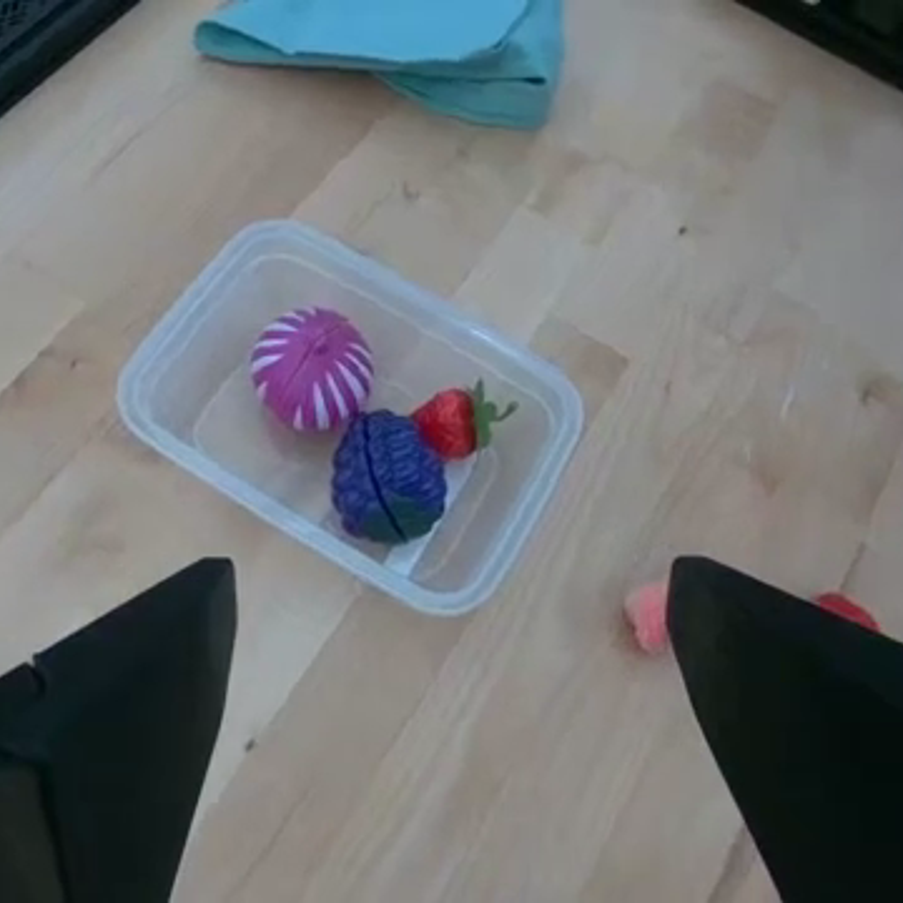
Input: If the pink striped ball is the target, is a leftward correction in the camera view the wrong move?
Output: No
Input: Tap the small strawberry at <455, 417> on its side nearest the pink striped ball. Does it scoot left or right as the camera sees it?
Output: Right
